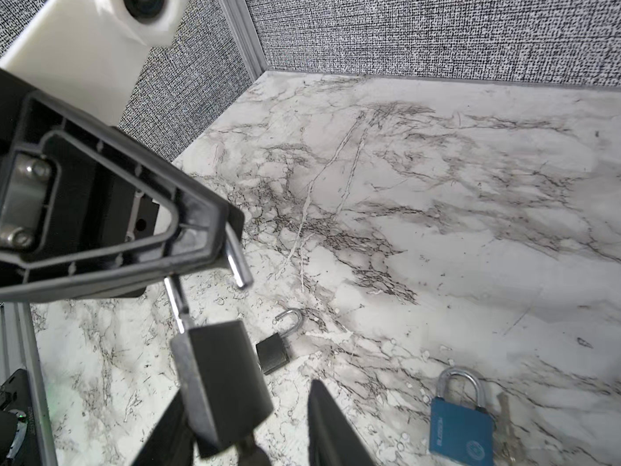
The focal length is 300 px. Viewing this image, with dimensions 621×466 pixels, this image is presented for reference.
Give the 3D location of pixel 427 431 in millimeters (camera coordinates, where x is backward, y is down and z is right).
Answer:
(-254, 144, 87)

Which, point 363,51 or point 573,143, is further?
point 363,51

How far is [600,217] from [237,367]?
367 mm

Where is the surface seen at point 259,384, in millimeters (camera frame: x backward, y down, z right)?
(-83, 40, -15)

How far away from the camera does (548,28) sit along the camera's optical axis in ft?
1.39

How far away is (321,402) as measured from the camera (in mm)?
82

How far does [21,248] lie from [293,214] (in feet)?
1.15

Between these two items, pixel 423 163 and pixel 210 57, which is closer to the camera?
pixel 423 163

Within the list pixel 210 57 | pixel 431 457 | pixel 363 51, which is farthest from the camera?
pixel 210 57

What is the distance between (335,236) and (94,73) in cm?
30.5

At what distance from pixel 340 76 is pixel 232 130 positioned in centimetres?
23.7

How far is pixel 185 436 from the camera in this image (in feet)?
0.23

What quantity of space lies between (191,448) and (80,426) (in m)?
0.38

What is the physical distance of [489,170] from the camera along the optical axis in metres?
0.38

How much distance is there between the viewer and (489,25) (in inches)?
17.83

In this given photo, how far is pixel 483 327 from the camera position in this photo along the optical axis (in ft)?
0.94

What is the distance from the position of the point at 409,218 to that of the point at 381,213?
0.03 meters

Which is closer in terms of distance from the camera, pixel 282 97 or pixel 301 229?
pixel 301 229

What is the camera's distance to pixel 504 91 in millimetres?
444

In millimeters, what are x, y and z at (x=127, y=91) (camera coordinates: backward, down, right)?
(-125, -63, -87)

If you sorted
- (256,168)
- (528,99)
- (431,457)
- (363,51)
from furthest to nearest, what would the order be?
(363,51) → (256,168) → (528,99) → (431,457)

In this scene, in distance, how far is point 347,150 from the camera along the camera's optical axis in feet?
1.53

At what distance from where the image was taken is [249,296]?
1.194 feet
